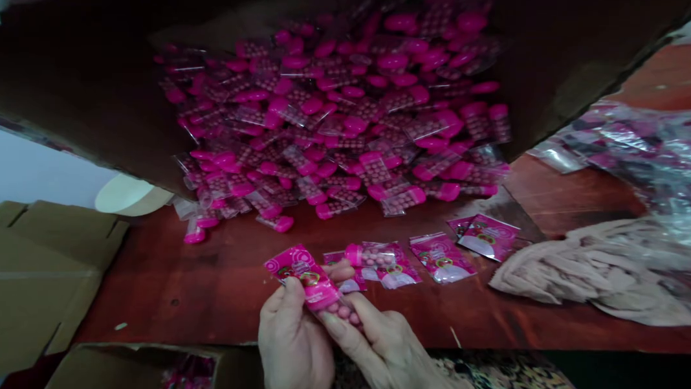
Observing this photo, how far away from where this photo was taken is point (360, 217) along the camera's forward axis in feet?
1.159

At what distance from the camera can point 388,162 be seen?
35.5cm

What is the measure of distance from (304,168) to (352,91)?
19.1 cm

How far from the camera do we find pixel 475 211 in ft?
1.138

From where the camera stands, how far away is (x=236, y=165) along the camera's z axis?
0.317 metres

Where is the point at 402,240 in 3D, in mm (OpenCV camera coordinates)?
(85, 91, 333)

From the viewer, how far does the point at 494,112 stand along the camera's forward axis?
11.79 inches

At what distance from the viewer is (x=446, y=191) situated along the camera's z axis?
33.9 cm

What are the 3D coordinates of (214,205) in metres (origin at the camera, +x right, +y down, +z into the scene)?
(-0.236, 0.026, 0.341)

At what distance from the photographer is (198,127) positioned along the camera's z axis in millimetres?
328

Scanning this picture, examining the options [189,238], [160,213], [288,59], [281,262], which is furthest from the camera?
[160,213]

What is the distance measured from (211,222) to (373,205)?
0.313 metres

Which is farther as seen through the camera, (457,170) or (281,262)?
(457,170)

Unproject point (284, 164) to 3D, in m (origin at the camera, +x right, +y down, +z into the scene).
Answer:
(-0.112, -0.074, 0.356)

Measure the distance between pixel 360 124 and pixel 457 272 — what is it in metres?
0.311

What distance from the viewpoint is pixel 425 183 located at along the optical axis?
0.365m

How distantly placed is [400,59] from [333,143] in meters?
0.175

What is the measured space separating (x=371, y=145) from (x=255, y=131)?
21.0 cm

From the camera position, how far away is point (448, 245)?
1.046ft

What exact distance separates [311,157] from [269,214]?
0.154 metres

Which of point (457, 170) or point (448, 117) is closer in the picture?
point (448, 117)

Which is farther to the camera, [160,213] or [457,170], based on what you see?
[160,213]

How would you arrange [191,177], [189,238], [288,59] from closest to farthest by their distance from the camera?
[288,59] → [191,177] → [189,238]
